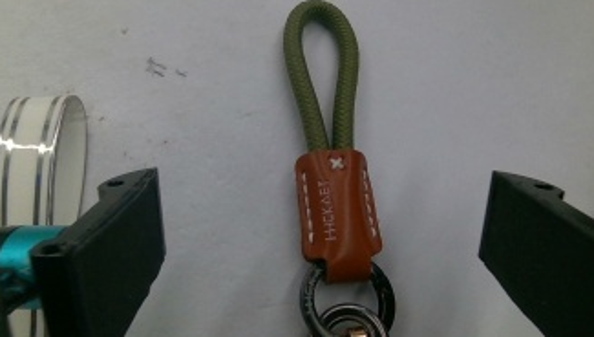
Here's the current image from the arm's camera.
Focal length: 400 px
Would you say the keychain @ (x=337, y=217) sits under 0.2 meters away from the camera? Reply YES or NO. YES
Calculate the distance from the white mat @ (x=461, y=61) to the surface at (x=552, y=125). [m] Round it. About 0.04 meters
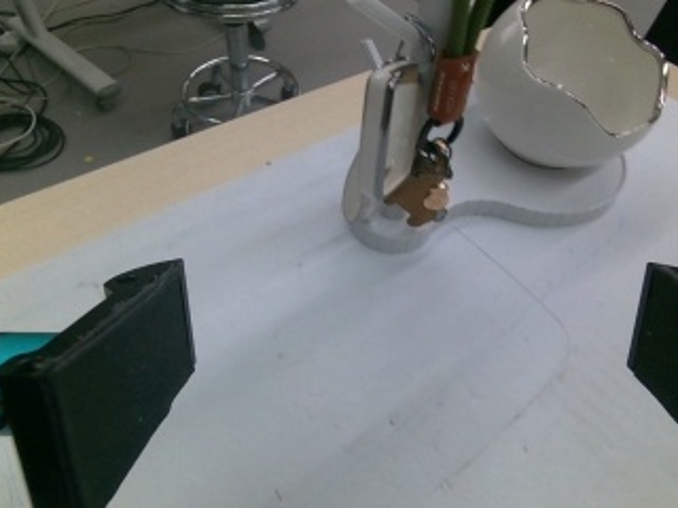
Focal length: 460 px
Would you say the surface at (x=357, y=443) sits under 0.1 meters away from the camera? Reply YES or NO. NO
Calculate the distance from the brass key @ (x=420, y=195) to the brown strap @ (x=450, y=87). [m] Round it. About 0.08 meters
